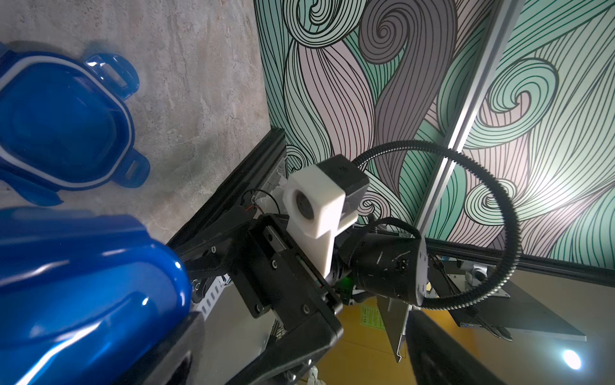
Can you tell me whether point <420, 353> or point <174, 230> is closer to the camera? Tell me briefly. Point <420, 353> is nearer.
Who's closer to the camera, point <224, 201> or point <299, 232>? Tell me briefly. Point <299, 232>, by the look of it.
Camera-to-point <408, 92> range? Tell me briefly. It's 45.7cm away.
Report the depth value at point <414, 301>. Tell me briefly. Looks like 17.9cm.
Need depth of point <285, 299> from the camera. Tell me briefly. It's 17.4cm away.
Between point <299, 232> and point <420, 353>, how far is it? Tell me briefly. Roughly 10.6cm.
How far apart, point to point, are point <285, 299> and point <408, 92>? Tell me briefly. approx 46.6cm
